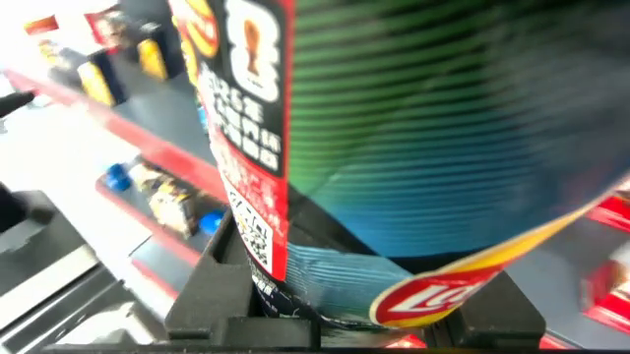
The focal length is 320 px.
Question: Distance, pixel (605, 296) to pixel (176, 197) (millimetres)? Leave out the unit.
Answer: 798

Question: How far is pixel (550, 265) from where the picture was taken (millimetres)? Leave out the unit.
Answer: 379

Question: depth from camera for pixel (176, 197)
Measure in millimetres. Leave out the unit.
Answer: 798

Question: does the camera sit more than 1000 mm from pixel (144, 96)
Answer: no

